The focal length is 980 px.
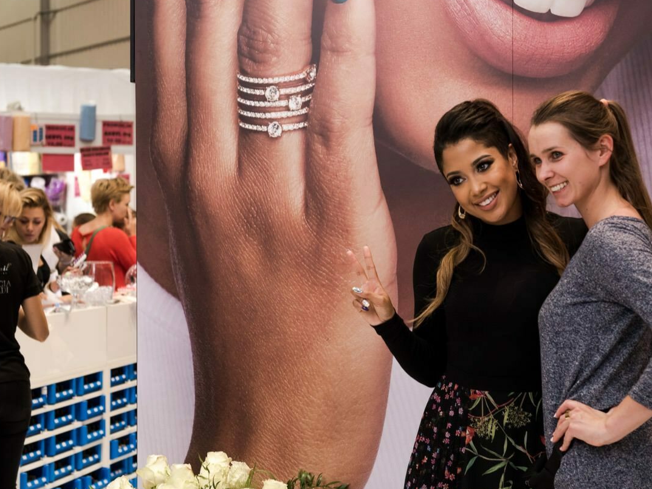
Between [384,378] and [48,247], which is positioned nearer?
[384,378]

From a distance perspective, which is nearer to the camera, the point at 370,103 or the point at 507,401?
the point at 507,401

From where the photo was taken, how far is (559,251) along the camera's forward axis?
2128 millimetres

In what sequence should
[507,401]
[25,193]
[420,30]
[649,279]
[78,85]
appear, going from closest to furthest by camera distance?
[649,279] < [507,401] < [420,30] < [25,193] < [78,85]

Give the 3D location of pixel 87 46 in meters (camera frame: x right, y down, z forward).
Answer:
(-3.53, -2.93, 14.35)

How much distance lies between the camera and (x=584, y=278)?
5.94 feet

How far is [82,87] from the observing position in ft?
31.2

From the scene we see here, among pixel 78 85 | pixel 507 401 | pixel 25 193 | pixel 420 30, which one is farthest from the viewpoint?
pixel 78 85

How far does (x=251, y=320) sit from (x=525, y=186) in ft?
4.09

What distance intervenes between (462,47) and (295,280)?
34.3 inches

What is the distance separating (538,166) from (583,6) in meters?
0.94

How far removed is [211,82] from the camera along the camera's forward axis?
3122mm

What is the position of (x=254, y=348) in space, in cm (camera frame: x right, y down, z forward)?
(-23, 33, 314)

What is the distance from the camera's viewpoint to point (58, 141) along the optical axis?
25.7 ft

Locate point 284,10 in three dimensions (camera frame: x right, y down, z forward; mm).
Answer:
(-130, -726, 3008)

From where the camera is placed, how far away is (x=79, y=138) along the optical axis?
826cm

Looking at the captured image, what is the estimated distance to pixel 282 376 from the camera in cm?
311

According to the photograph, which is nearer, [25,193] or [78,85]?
[25,193]

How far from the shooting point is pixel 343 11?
2.94 m

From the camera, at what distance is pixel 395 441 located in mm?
2965

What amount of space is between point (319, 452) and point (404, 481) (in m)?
0.41

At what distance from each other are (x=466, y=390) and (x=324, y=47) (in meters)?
1.24

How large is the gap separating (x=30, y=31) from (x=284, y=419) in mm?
13743
